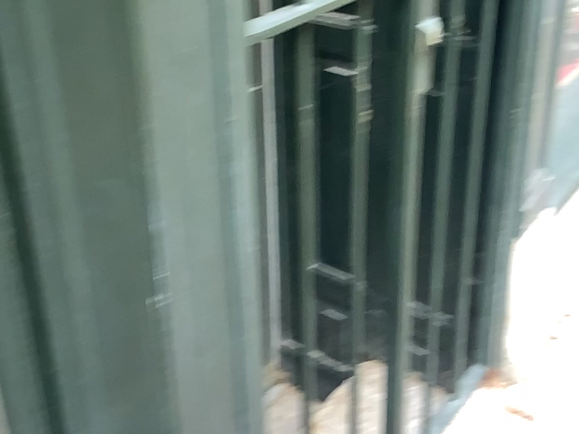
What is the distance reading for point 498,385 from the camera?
200 cm

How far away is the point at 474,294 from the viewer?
195 cm

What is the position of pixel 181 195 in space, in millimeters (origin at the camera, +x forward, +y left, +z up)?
(908, 116, 23)

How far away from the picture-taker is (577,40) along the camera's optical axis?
290cm

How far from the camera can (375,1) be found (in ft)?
3.73

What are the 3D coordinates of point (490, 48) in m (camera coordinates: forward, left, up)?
(1.59, -0.38, 0.32)

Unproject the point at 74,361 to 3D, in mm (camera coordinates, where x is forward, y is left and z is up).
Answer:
(966, 243, -163)

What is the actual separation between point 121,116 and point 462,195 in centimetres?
119

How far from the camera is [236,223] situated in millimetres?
940

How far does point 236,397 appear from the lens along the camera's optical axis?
1050 millimetres

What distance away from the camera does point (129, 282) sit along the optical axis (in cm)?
87

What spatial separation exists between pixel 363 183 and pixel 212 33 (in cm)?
52

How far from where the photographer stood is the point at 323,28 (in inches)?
43.2

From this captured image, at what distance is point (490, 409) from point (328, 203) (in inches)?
36.4

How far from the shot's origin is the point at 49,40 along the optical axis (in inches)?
30.2

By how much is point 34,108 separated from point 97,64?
0.09 m
